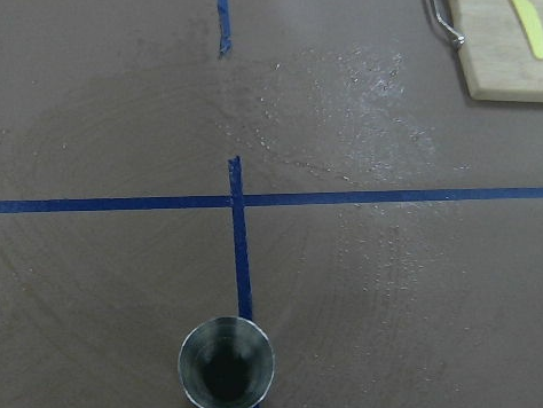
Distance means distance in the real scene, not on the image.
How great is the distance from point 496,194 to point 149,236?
296mm

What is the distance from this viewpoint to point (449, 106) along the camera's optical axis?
1.637ft

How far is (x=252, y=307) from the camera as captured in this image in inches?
15.54

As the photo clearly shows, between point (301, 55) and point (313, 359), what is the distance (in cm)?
27.9

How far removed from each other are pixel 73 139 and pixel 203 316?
7.20 inches

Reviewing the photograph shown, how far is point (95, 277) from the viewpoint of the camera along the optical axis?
390 mm

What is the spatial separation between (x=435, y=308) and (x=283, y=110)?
0.691 feet

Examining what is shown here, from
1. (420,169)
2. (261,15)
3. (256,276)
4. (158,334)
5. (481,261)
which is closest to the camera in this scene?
(158,334)

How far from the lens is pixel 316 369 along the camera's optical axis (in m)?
0.381

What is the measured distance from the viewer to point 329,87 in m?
0.491

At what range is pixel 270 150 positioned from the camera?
455 millimetres

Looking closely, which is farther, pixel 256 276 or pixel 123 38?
pixel 123 38

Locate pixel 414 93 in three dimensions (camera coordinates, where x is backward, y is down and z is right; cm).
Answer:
(-50.0, -10.4, 13.4)

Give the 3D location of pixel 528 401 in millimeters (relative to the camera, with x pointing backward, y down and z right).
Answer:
(-389, 144, 188)

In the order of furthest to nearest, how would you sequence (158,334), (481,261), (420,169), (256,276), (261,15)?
(261,15), (420,169), (481,261), (256,276), (158,334)

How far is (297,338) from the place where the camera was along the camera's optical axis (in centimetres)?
38.9

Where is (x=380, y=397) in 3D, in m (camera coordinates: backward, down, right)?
(-0.378, 0.137, 0.077)

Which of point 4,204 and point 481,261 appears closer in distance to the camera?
point 4,204

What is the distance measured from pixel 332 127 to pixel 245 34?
0.415 ft

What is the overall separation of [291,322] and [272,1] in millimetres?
318

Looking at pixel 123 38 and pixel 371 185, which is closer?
pixel 371 185

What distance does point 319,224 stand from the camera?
431 mm

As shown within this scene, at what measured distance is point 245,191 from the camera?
435 mm
